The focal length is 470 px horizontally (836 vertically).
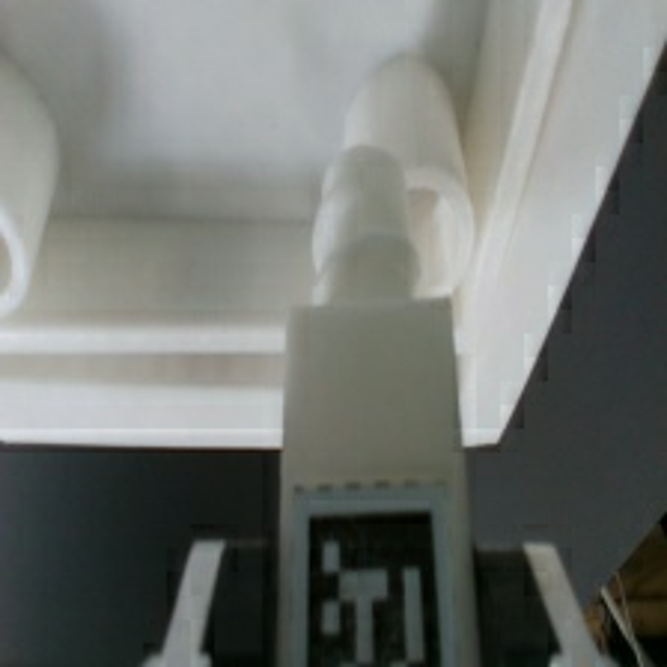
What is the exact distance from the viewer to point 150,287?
132mm

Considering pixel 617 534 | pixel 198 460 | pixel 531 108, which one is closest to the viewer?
pixel 531 108

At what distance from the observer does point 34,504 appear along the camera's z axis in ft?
0.741

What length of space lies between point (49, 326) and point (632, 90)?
0.484 feet

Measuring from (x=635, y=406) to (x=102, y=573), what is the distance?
0.913 ft

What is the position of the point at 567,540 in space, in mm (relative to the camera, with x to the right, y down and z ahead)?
(133, 69, 274)

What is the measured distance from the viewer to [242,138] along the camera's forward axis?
0.432 ft

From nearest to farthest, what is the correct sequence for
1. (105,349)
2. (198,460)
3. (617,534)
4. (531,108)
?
(531,108) < (105,349) < (198,460) < (617,534)

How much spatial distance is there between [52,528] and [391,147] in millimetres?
216

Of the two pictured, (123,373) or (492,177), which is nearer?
(492,177)

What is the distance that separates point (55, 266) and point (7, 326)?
0.015 m

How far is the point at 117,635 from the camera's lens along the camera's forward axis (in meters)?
0.309

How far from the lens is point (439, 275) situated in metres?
0.131

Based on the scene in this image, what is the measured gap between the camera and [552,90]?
105mm

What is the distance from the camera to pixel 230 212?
14.3 cm

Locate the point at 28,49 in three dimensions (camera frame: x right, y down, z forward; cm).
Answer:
(-7.6, -3.9, 11.6)

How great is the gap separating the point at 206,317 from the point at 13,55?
2.31 inches

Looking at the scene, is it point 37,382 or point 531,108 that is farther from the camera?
point 37,382

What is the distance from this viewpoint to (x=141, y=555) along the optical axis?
10.10 inches

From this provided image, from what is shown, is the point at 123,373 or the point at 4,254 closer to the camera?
the point at 4,254

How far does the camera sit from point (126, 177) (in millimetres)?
135

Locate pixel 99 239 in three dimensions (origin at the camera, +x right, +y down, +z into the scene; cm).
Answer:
(-6.9, -1.4, 13.7)
